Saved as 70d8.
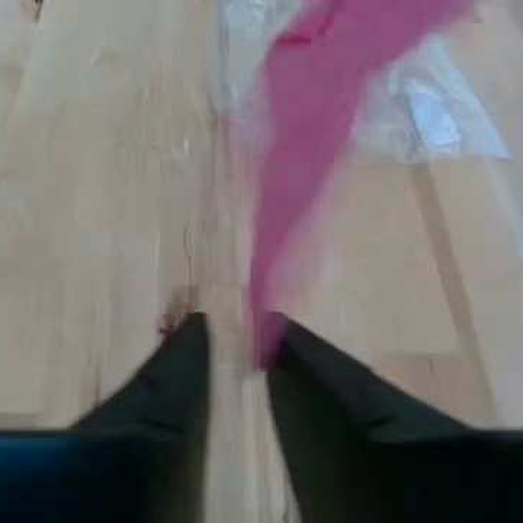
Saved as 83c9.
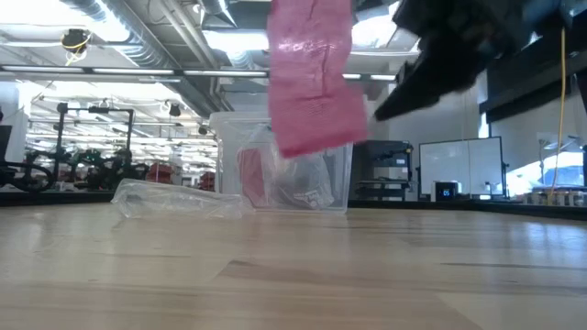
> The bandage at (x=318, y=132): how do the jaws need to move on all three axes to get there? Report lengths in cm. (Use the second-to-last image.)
right by 5.7, up by 3.0, forward by 17.1
